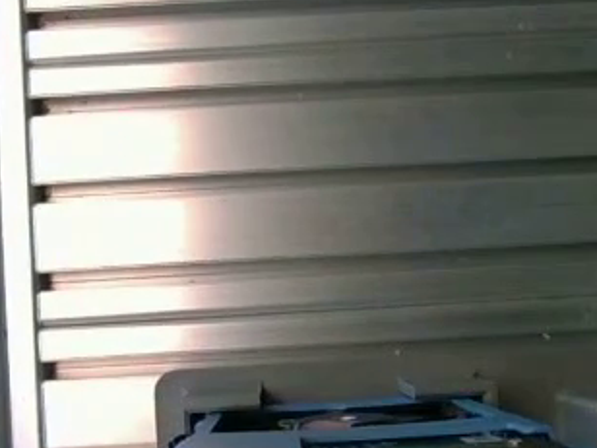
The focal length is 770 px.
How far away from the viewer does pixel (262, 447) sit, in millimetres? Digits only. 199
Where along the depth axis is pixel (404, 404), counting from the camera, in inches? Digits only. 12.1
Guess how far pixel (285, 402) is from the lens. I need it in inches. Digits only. 13.0
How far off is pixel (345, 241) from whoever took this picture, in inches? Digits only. 13.6
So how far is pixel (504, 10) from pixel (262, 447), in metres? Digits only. 0.246
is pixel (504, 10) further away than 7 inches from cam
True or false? True.
